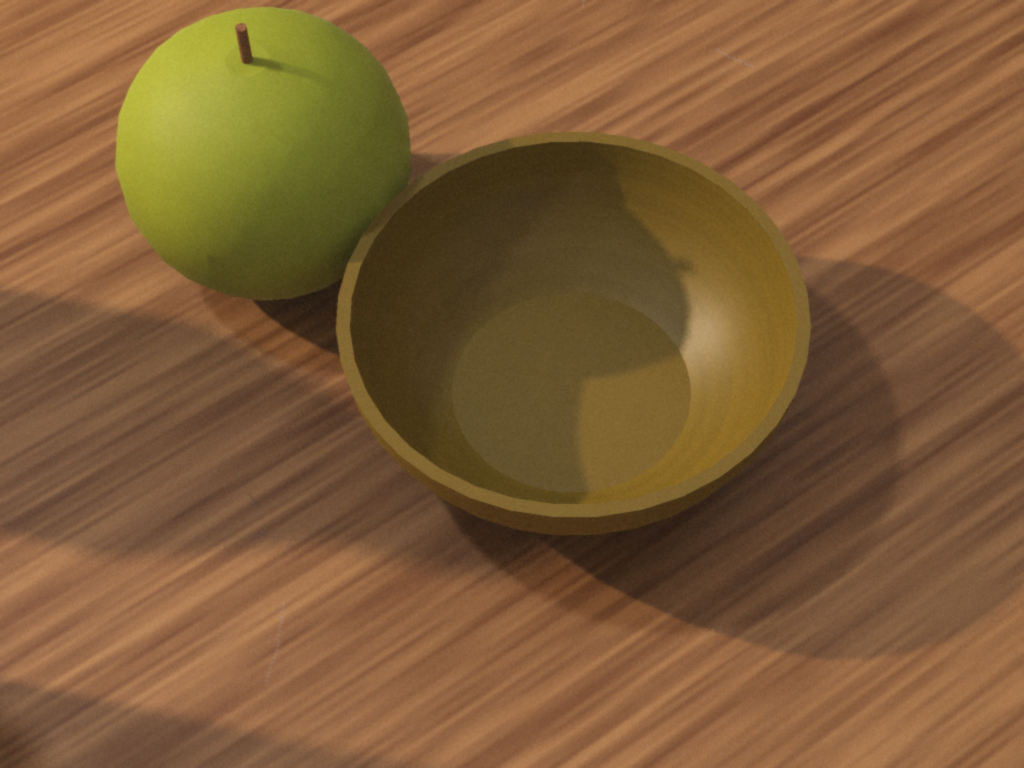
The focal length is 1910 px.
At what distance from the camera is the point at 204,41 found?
42.5 cm

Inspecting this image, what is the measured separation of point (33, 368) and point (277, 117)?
3.56 inches

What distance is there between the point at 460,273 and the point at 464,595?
8.0 centimetres

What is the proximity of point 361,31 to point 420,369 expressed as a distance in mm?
117

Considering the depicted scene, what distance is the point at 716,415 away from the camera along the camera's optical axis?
0.431 meters

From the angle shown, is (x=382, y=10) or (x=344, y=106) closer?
(x=344, y=106)

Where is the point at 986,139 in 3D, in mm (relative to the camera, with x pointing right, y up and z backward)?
(120, 62, -485)

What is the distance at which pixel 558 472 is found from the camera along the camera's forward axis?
1.405 ft

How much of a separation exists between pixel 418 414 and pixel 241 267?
5.1cm

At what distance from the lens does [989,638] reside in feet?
1.340

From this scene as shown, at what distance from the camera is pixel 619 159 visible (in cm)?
44.4

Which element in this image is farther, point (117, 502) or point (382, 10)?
point (382, 10)

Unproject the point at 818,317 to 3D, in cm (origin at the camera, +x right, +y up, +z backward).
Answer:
(7.3, 1.6, -45.6)

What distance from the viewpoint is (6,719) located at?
40.2cm

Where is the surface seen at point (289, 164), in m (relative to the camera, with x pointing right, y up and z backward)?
(-0.048, 0.047, -0.414)

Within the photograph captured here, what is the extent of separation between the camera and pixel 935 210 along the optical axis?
473mm

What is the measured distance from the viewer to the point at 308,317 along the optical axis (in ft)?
1.503

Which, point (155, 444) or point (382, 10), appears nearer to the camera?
point (155, 444)

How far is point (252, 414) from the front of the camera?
443 mm

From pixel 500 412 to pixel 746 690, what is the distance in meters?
0.085

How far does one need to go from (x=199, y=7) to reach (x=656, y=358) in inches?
6.60
